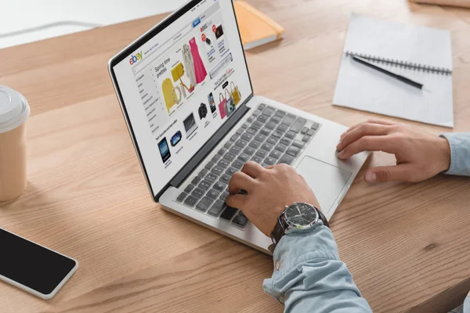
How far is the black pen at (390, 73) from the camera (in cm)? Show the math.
Opposite edges: (348, 55), (422, 87)
Real size across the line of sight ≈ 19.1 cm
Size in pixels = √((422 - 348)² + (87 - 55)²) = 81 px
Focal length ≈ 540 px
Depth = focal length · real size / size in pixels = 540 · 19.1 / 81 = 127.3 cm
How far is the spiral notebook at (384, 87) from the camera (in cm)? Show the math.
Opposite edges: (341, 59), (452, 80)
Real size across the line of sight ≈ 27.2 cm
Size in pixels = √((452 - 341)² + (80 - 59)²) = 113 px
Depth = focal length · real size / size in pixels = 540 · 27.2 / 113 = 130.0 cm
